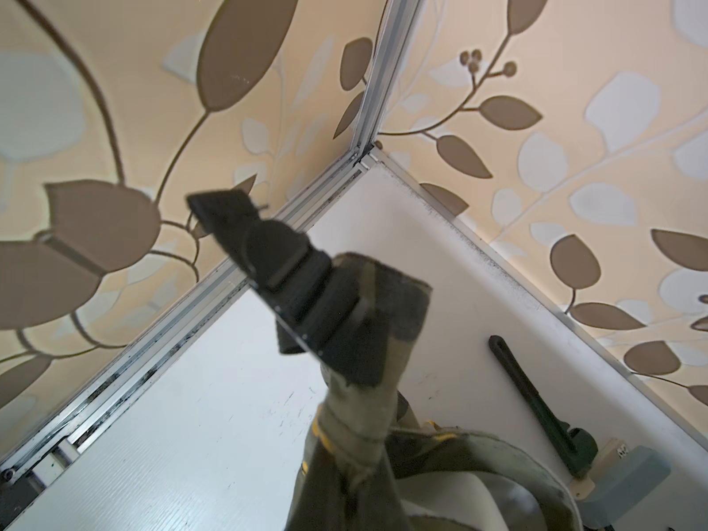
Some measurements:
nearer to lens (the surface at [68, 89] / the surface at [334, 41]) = surface at [68, 89]
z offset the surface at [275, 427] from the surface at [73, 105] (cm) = 22.0
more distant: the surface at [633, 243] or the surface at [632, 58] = surface at [633, 243]
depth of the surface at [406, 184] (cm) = 59.4
